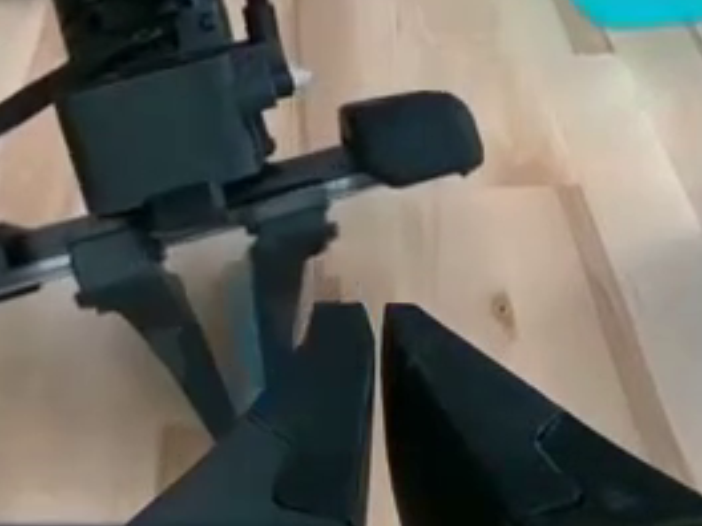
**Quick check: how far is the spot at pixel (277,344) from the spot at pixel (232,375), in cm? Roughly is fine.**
4 cm.

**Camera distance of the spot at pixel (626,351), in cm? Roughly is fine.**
32 cm.

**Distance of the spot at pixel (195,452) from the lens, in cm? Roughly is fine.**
29 cm.

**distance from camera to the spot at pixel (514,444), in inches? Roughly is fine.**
3 in.

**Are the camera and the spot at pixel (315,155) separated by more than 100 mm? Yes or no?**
Yes.

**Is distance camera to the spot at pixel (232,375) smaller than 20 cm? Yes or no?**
No.

